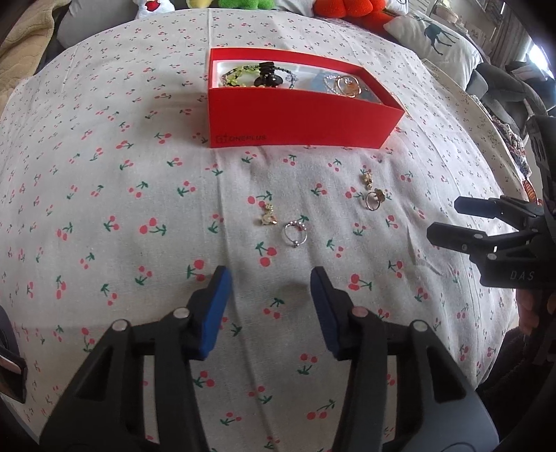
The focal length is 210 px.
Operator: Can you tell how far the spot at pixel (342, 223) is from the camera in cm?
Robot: 15
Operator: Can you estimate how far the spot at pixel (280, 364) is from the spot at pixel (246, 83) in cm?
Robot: 20
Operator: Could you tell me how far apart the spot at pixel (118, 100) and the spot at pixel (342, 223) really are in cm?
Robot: 27
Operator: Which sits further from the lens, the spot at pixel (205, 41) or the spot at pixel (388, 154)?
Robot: spot at pixel (205, 41)
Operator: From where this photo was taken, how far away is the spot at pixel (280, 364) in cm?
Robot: 10
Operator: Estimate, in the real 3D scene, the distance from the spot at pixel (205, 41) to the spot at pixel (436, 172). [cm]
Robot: 40
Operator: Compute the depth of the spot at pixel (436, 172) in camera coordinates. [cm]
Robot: 20
